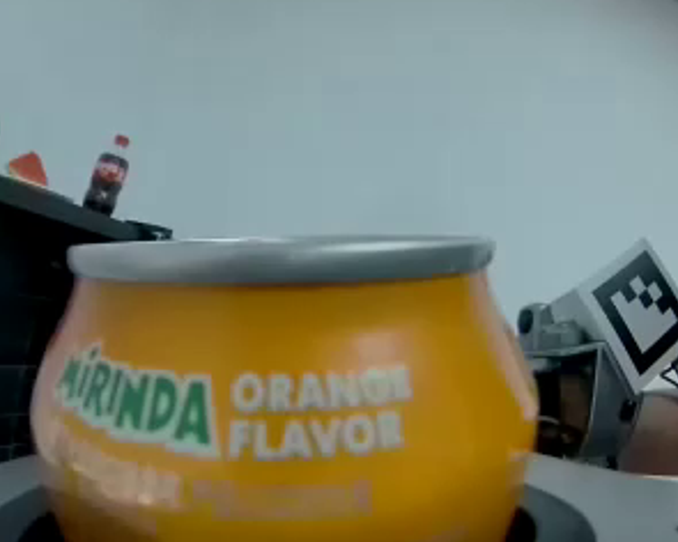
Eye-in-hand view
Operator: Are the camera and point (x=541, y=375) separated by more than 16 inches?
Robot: No
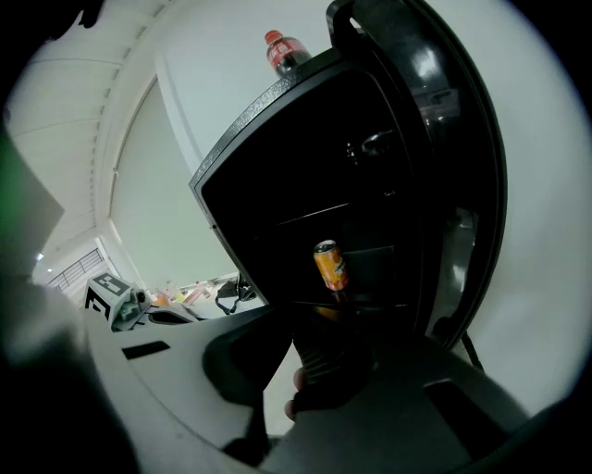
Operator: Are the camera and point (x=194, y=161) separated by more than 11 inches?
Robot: Yes
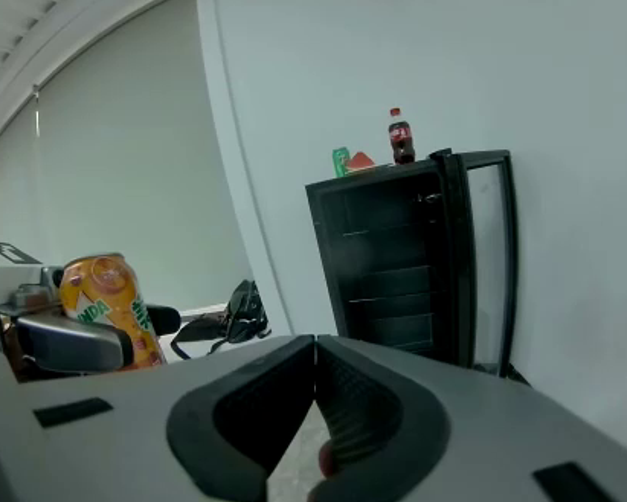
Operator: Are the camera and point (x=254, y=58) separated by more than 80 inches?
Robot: No
